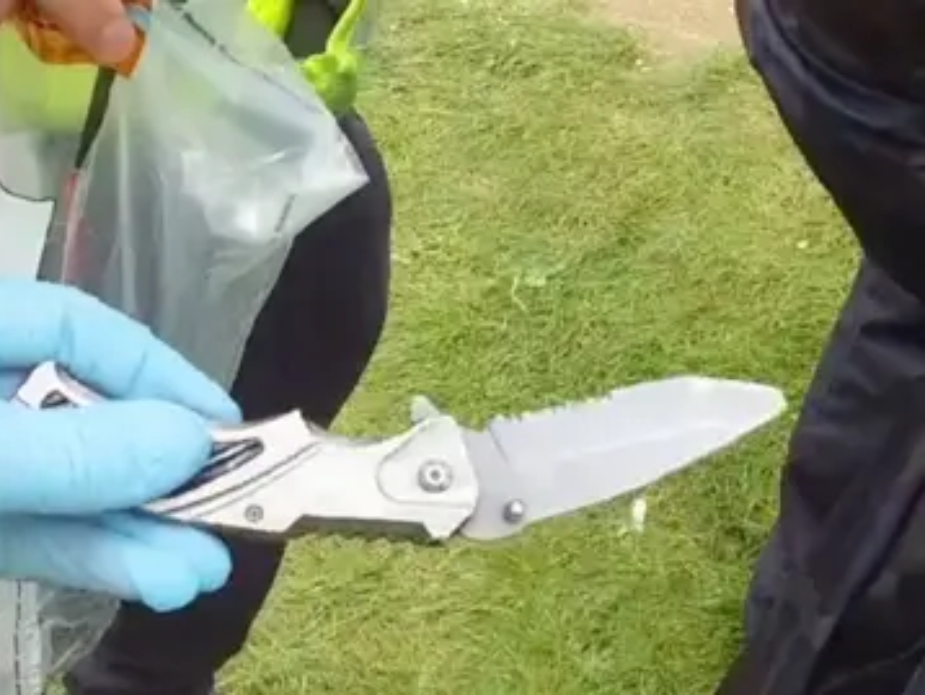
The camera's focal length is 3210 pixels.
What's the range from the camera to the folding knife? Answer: 81.4 centimeters.
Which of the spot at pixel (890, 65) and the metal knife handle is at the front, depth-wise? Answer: The metal knife handle.
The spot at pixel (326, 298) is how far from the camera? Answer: 108.1 centimeters.
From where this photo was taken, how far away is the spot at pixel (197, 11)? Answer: 93.8 centimeters.
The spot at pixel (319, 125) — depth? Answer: 94.2 centimeters.
